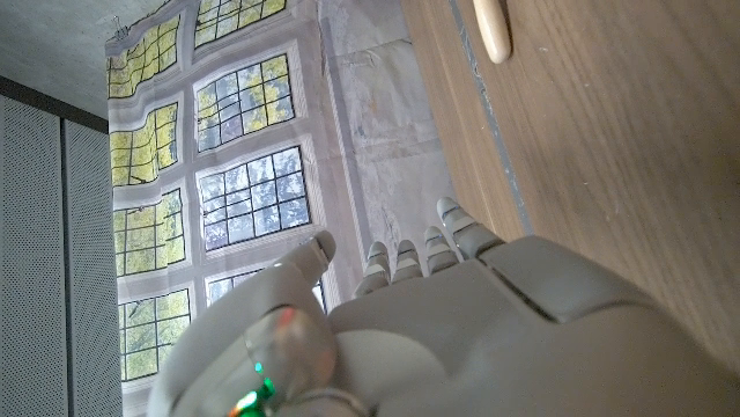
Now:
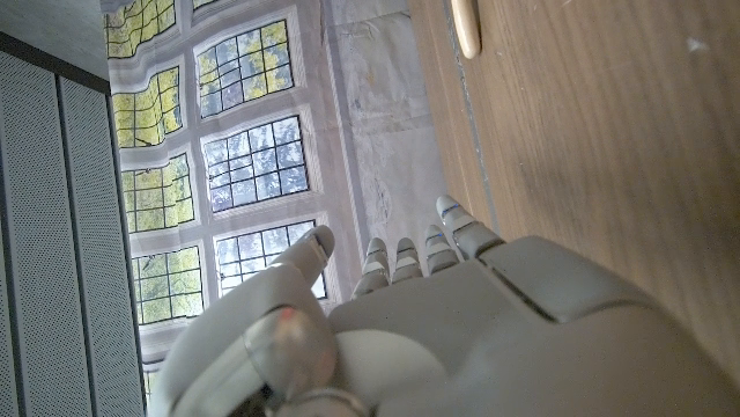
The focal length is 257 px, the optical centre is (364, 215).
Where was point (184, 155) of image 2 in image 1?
[177, 191]
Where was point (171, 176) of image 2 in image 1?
[163, 213]
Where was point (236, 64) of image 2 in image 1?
[236, 98]
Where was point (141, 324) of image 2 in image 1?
[124, 381]
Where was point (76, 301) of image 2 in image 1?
[60, 352]
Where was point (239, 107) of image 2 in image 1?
[238, 140]
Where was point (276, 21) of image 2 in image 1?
[277, 55]
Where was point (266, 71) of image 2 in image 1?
[266, 103]
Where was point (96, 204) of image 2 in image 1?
[90, 245]
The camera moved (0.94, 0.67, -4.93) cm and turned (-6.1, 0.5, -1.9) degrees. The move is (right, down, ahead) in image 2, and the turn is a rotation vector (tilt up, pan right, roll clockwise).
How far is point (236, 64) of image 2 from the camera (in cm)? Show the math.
In image 1: (236, 98)
Lens distortion: small, but non-square pixels can throw off triangulation
Estimated depth ≈ 64.2 cm
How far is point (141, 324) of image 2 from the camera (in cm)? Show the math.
In image 1: (124, 381)
Lens distortion: small, but non-square pixels can throw off triangulation
Estimated depth ≈ 67.4 cm
